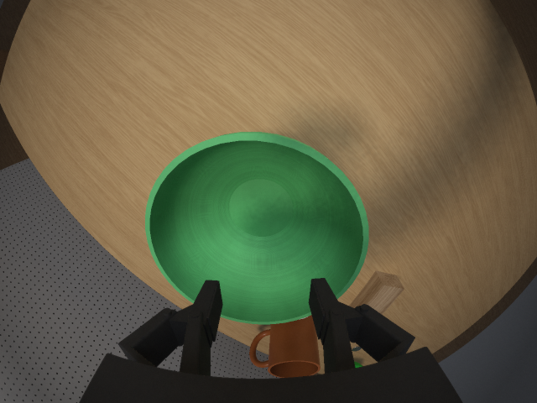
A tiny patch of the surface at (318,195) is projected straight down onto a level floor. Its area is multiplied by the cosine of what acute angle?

44°

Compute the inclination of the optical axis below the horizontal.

66°

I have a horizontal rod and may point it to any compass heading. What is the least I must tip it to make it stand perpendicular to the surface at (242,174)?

56°

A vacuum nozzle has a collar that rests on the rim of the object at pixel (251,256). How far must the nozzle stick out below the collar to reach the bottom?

3.3in

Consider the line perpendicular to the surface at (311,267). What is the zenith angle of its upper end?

59°

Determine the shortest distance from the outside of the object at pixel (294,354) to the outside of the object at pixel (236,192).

2.7in

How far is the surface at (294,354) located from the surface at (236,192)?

8.1in

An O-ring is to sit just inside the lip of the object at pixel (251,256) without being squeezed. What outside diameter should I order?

6.7in

